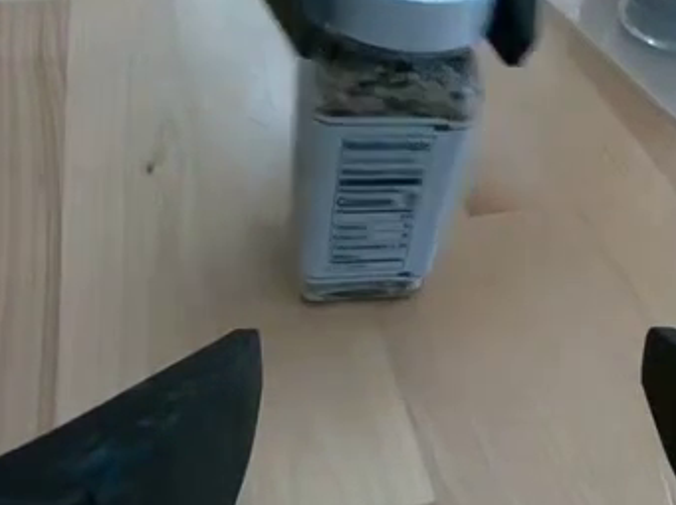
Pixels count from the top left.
In the wrist camera image, what side-to-side and up-down translation aligns the tool tip with the jar @ <375, 129>?
a) 19 mm left, then 27 mm up
b) 19 mm left, then 27 mm down
-> a
How much approach distance remains between the fingertips and the jar @ <375, 129>?
a) 32 mm
b) 69 mm
-> b
